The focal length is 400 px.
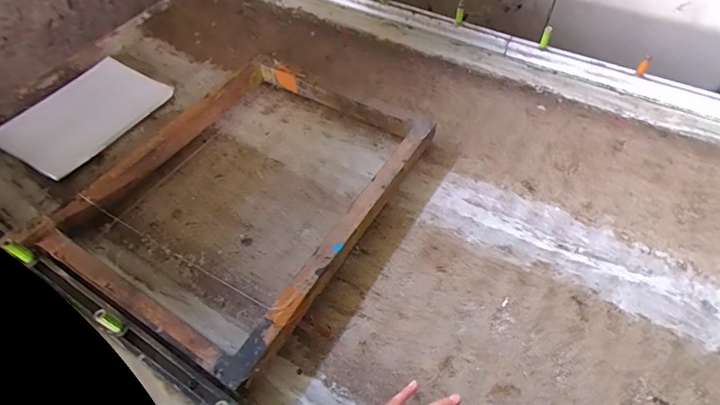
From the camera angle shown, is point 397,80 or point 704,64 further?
point 704,64

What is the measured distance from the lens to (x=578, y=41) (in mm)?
1145

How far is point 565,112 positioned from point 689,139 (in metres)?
0.208

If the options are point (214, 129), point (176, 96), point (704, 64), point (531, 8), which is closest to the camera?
point (214, 129)

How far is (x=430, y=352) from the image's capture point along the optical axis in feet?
1.666

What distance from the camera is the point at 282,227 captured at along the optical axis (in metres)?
0.647

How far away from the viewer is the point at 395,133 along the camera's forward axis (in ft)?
2.399

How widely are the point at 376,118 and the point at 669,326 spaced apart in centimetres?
52.8

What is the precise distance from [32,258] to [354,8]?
2.681 ft

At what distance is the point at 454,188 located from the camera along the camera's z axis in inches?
26.02

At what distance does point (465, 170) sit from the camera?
0.686 metres

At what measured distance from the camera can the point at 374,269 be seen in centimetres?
58.5

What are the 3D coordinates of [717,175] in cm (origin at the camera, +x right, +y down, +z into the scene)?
(58.9, -4.4, 64.6)

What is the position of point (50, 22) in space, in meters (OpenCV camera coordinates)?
(-0.921, -0.536, 1.232)

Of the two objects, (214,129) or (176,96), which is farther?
(176,96)

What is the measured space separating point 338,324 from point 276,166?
0.304 meters

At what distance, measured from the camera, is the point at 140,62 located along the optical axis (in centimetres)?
93.1

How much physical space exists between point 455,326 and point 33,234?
606 millimetres

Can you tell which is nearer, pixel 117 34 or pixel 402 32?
pixel 402 32

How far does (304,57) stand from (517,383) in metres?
0.760

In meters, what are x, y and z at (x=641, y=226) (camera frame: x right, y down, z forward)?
(0.429, 0.037, 0.600)

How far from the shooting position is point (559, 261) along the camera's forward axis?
57.3 centimetres

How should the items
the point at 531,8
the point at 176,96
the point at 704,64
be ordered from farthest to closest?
the point at 531,8 → the point at 704,64 → the point at 176,96
